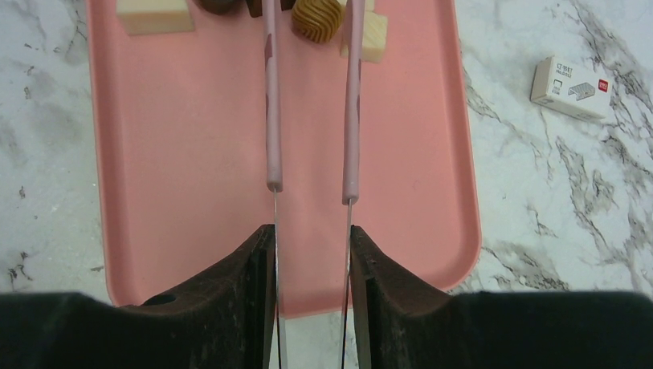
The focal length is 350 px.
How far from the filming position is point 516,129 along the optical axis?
0.834 ft

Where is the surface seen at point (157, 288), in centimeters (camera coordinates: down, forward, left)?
(5.8, 19.2, 9.4)

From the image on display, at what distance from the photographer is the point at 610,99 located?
27.5cm

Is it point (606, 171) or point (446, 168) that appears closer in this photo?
point (446, 168)

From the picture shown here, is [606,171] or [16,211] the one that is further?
[606,171]

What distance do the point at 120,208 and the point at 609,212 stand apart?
34.2 cm

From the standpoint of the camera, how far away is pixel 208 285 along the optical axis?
0.268 feet

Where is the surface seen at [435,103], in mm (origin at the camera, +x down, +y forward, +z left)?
(-55, 237, -74)

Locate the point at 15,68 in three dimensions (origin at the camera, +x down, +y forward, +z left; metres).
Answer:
(-0.063, 0.187, 0.168)

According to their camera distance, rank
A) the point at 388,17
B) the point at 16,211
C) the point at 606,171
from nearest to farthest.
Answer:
the point at 16,211, the point at 388,17, the point at 606,171

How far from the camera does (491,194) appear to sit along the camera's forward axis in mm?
246

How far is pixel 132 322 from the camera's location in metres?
0.042

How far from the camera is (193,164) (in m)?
0.201

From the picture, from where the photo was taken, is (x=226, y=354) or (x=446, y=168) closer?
(x=226, y=354)

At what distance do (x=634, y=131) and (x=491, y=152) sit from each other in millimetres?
136

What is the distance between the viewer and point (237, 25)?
0.694 feet

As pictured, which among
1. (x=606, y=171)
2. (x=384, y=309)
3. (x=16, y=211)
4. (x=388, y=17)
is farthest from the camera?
(x=606, y=171)

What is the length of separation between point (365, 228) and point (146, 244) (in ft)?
0.419

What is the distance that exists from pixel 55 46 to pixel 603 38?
15.12 inches

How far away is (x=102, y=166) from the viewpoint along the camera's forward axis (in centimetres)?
18.5

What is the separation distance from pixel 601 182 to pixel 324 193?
221 mm

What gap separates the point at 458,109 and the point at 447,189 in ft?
0.178

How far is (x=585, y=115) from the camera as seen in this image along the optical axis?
258mm
